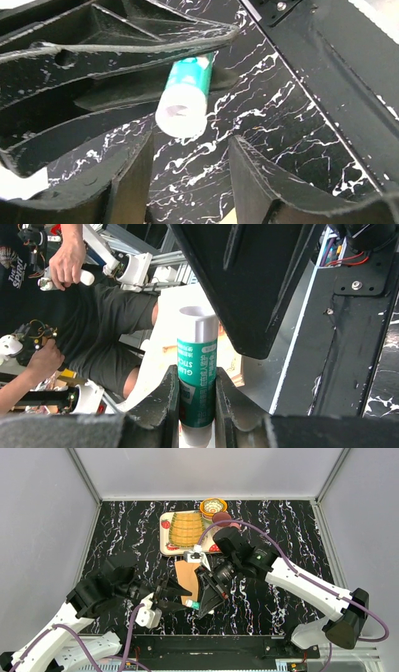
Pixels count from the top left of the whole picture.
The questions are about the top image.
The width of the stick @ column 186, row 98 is two centimetres.
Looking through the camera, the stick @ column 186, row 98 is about twelve centimetres away.
